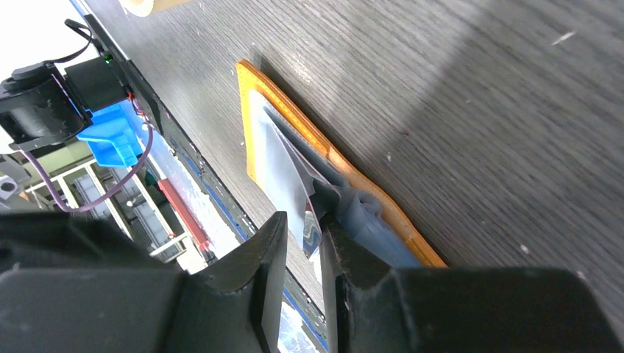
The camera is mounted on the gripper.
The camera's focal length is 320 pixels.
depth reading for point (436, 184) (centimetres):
9.3
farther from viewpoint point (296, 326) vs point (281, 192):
point (296, 326)
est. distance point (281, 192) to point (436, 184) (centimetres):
8.7
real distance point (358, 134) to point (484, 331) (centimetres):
8.5
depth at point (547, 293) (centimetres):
3.2
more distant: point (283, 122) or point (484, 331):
point (283, 122)
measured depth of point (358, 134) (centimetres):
11.0
